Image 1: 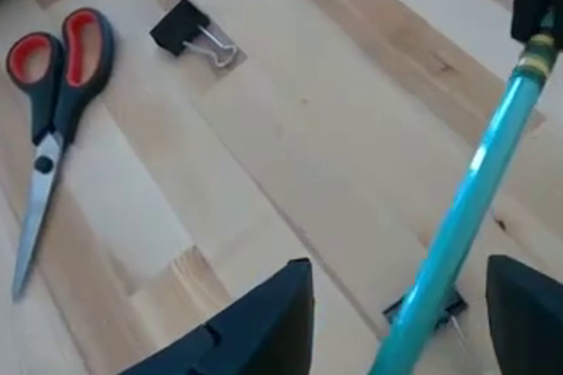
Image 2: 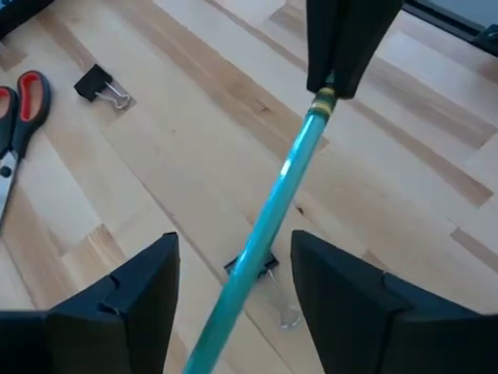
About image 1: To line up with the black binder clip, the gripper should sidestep left.
